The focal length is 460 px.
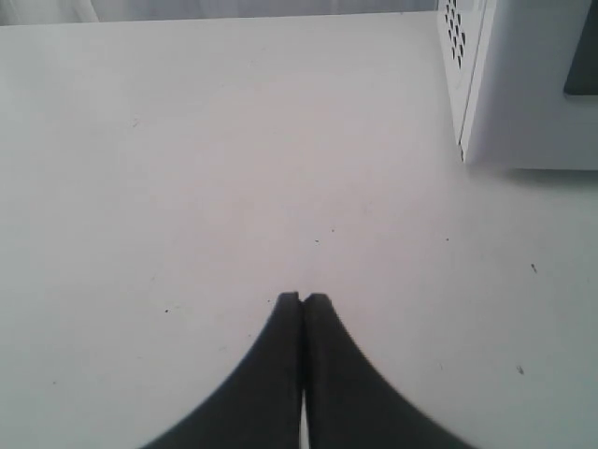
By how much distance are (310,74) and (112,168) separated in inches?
10.00

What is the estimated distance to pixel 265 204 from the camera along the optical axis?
37.6 cm

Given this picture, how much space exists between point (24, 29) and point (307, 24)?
0.456 m

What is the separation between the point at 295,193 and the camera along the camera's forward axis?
1.262 ft

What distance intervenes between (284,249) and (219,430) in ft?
0.902

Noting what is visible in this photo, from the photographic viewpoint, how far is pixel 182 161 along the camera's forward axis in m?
0.430

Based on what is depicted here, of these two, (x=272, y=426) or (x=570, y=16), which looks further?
(x=570, y=16)

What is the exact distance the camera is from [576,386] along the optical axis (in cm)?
24.6

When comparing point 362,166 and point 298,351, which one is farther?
point 362,166

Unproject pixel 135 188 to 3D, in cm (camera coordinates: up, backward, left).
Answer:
(1.3, -40.5, 14.3)

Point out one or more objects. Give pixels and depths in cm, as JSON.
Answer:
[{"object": "white boxy countertop microwave", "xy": [523, 84], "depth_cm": 31.0}]

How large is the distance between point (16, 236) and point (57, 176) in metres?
0.077

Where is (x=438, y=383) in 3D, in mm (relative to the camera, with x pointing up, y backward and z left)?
(-97, -252, -77)

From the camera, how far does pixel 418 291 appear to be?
0.984ft

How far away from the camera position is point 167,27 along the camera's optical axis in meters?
0.705

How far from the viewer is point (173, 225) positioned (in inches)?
14.39

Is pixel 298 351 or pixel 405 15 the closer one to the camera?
pixel 298 351

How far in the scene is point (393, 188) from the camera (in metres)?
0.380
